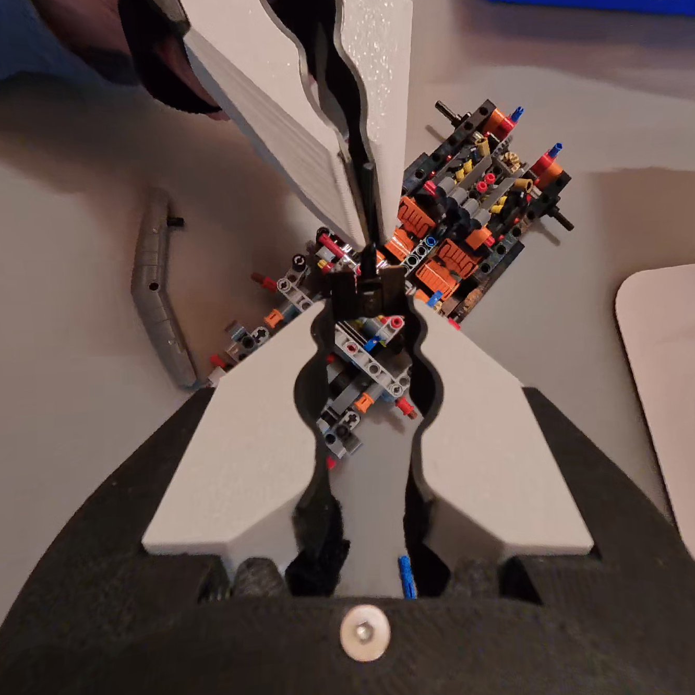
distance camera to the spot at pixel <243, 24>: 10.2cm
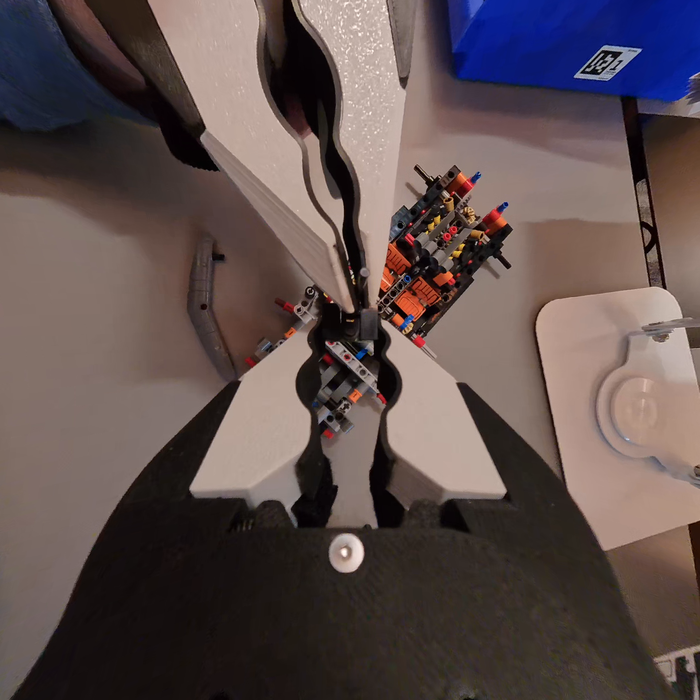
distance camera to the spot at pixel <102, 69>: 14.7cm
